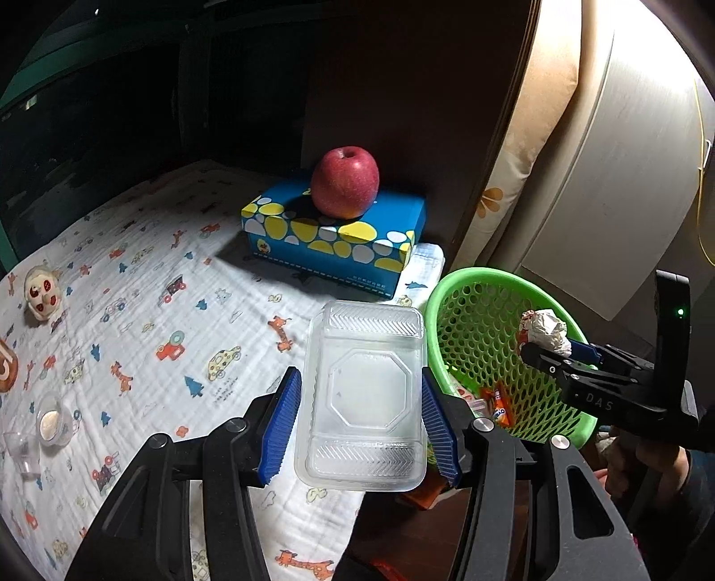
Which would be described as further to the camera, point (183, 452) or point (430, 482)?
point (430, 482)

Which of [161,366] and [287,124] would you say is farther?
[287,124]

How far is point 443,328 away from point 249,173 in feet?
1.872

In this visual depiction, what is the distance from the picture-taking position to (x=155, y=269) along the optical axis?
0.346m

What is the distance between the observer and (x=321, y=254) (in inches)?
13.32

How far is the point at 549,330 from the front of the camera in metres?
0.183

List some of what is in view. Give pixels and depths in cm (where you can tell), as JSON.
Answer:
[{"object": "orange packet", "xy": [501, 402], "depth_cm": 42.8}, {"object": "blue tissue box", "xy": [331, 242], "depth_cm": 31.3}, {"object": "green mesh basket", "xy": [447, 295]}, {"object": "paper ball", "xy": [548, 331], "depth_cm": 18.3}, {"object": "red apple", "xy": [345, 181], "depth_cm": 27.5}, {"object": "clear plastic food tray", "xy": [364, 393]}]

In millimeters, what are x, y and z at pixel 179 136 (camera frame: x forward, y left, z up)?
(554, 503, 475)

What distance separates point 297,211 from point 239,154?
0.487 meters

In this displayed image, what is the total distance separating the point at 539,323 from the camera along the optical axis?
189mm

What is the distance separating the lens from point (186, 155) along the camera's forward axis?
23.75 inches

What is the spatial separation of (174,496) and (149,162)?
0.809 metres

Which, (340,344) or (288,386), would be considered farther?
(340,344)

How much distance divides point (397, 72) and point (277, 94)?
34.3 cm

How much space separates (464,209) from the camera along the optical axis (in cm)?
38.5

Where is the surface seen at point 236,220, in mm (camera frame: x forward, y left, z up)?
(449, 218, 151)

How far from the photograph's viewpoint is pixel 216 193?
513 mm

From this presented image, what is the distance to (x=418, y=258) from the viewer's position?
41.8cm
